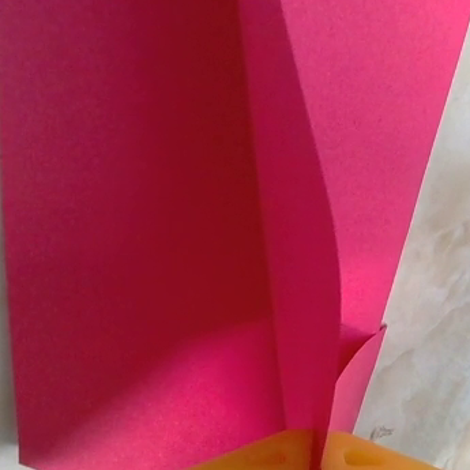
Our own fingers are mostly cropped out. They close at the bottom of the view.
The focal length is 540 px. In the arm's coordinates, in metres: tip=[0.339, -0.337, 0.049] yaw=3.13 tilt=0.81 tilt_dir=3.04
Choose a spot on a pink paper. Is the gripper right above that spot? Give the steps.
Pink paper: pixel (145, 200)
Where the gripper would land: (220, 379)
Gap right in the image ≈ -0.009 m
Gap up in the image ≈ 0.042 m
Image right, in the arm's axes = (cos(yaw), sin(yaw)) = (cos(3.13), sin(3.13)) = (-1.000, 0.012)
Image up, in the arm's axes = (-sin(yaw), cos(yaw)) = (-0.012, -1.000)
Move = gap right × image right + gap up × image up = -0.009 × (-1.000, 0.012) + 0.042 × (-0.012, -1.000) = (0.008, -0.042) m
Target = tip + move = (0.339, -0.337) + (0.008, -0.042) = (0.347, -0.379) m
Length of the move = √(0.008² + (-0.042)²) = 0.043 m
Lined up (within 0.02 m)? 0.043 ≥ 0.02, so no
